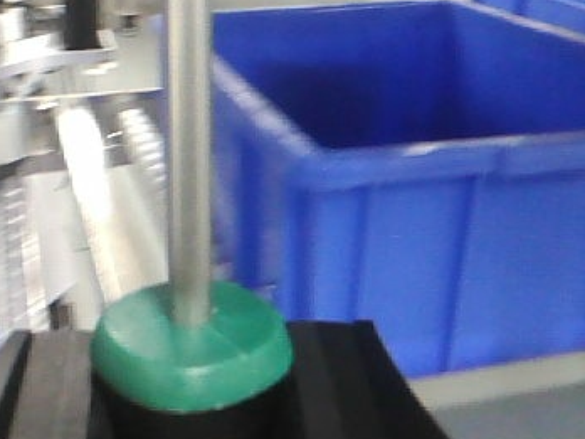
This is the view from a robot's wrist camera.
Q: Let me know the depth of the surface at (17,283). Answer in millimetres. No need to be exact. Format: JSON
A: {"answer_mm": 715}
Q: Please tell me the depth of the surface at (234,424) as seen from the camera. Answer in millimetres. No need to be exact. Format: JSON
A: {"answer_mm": 104}
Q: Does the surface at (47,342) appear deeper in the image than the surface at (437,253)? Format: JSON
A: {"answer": false}
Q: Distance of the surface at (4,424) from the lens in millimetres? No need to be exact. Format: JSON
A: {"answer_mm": 92}
